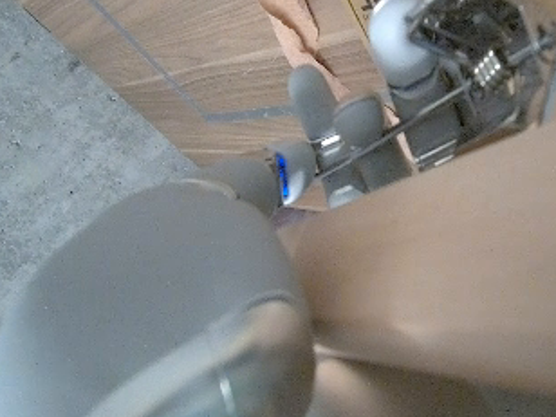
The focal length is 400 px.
By my estimate, the spot at pixel (230,2) is 45.2 centimeters from the camera.
The segment joining the spot at pixel (87,210) and the spot at pixel (24,71) has a length of 24.0 centimeters.
Straight-line distance, the spot at pixel (141,147) to the spot at pixel (55,112): 15.1 centimeters.
